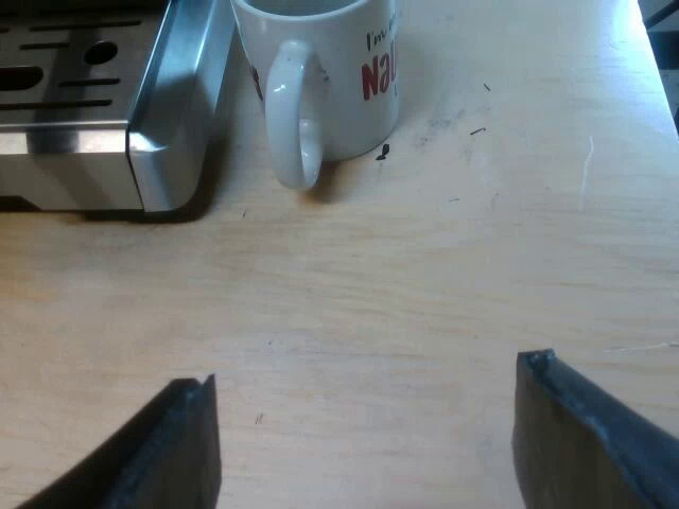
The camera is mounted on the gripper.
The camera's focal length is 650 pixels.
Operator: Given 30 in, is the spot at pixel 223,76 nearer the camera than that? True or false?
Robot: true
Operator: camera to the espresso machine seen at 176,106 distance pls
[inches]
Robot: about 13.1 in
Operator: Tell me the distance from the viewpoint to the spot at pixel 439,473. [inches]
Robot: about 10.7 in
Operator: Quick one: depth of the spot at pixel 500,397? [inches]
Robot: about 11.3 in
